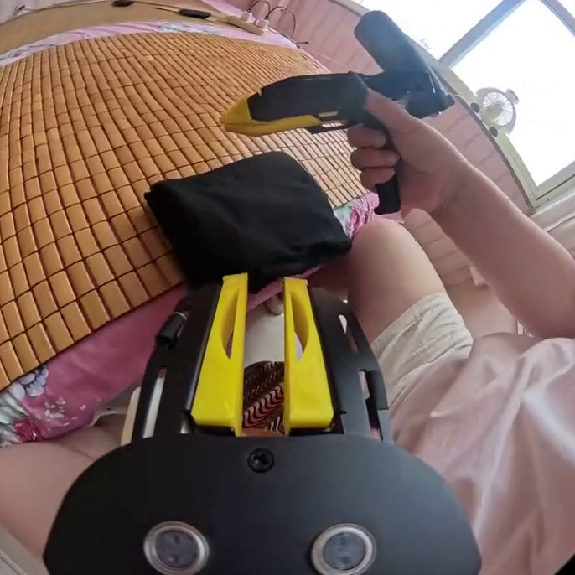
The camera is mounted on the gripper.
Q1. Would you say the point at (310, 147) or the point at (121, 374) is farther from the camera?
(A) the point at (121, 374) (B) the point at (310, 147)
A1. (B) the point at (310, 147)

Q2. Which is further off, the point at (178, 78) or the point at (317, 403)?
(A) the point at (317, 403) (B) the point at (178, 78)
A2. (B) the point at (178, 78)

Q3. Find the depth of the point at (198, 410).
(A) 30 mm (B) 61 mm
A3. (B) 61 mm

